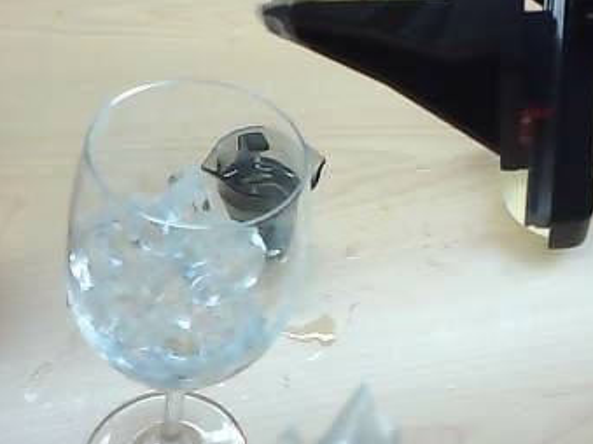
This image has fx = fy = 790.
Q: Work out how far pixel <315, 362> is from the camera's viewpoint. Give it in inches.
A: 16.9 inches
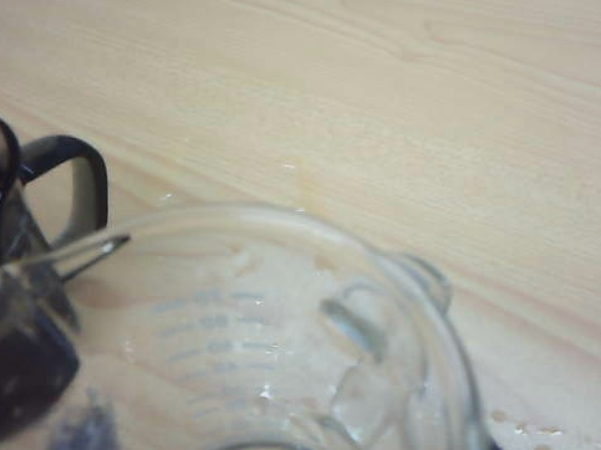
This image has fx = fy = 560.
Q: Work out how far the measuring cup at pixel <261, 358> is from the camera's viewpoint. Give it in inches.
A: 5.9 inches
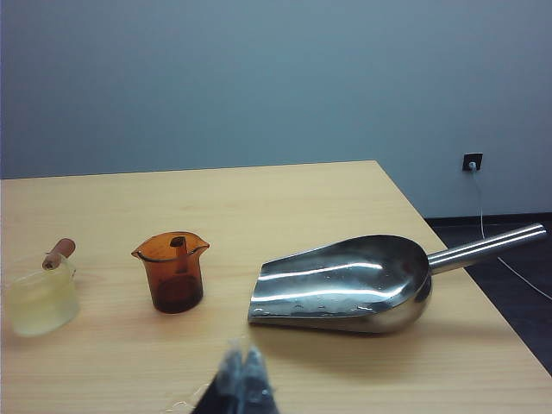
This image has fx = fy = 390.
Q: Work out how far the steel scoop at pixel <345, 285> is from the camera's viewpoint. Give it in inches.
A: 14.9 inches
